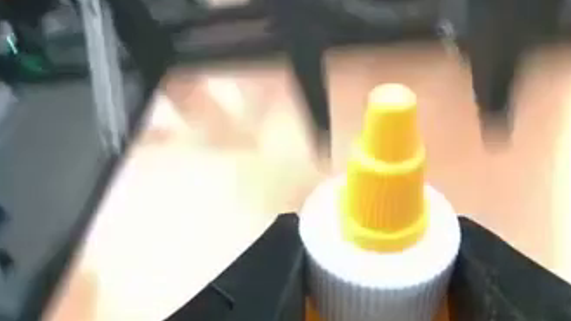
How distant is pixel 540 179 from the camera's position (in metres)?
0.357

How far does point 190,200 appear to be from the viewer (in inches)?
18.75

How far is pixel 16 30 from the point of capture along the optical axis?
2.334 ft

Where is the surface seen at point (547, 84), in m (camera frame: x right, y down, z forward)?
(0.192, -0.056, 0.400)

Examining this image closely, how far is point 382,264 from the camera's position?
8.6 cm

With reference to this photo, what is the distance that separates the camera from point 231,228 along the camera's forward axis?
440 millimetres

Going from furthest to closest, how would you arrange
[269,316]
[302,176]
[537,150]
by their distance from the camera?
1. [302,176]
2. [537,150]
3. [269,316]

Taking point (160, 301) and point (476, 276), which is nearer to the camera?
point (476, 276)

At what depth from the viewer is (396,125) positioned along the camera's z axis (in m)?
0.078

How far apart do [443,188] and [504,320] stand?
320 mm

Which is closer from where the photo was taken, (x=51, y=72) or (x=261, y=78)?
(x=261, y=78)

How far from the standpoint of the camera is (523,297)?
0.072 metres

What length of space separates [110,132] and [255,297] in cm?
51.2

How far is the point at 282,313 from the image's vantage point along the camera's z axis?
2.94 inches

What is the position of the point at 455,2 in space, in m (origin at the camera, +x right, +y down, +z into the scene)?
(0.140, -0.129, 0.454)

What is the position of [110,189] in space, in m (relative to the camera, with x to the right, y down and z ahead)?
(-0.160, 0.027, 0.528)

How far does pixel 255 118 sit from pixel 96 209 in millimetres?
167

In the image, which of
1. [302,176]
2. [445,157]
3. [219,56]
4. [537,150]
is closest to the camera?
[537,150]

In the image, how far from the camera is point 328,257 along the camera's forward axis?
0.288 feet

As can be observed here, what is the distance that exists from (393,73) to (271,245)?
0.397 metres

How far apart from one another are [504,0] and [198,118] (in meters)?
0.423

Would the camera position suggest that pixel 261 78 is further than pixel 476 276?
Yes

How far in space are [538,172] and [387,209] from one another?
315 mm
